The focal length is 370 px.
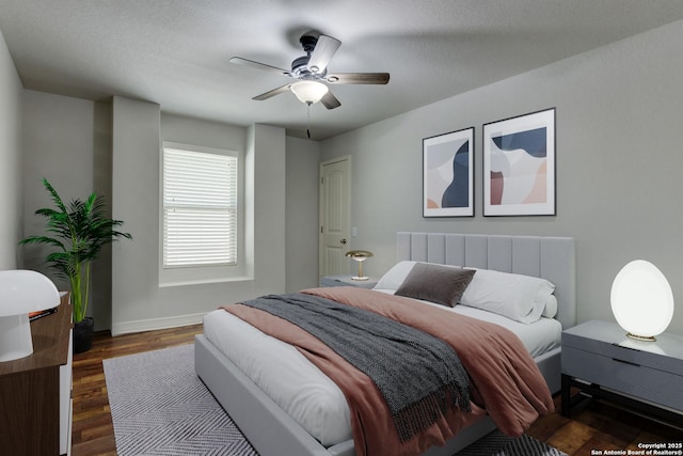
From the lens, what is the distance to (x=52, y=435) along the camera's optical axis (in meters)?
1.24

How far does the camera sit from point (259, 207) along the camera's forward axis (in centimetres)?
497

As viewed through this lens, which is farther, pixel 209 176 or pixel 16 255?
pixel 209 176

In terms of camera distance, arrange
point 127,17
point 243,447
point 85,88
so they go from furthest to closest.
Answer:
point 85,88 > point 127,17 > point 243,447

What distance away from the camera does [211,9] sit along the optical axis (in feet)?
7.54

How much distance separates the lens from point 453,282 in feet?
10.1

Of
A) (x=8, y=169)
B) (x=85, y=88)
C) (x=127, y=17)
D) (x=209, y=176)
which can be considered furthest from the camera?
(x=209, y=176)

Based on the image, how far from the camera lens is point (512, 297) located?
2.74 meters

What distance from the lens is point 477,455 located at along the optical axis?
1943 mm

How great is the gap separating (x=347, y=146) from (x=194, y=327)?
3.10 metres

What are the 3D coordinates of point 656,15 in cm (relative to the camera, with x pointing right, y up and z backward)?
(198, 134, -231)

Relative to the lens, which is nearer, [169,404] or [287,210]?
[169,404]

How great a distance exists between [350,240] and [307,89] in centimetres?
283

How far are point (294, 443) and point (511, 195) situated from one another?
2.75m

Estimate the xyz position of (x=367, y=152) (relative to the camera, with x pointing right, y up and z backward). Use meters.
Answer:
(0.35, 1.01, -4.88)

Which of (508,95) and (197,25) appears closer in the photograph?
(197,25)

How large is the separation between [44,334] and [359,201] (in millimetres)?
3847

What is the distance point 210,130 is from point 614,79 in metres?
4.33

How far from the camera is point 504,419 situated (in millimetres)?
1798

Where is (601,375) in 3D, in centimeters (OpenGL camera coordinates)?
(161, -91, -228)

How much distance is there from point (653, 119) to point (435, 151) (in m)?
1.84

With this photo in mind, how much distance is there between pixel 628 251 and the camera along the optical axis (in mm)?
2600

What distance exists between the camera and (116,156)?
398 cm
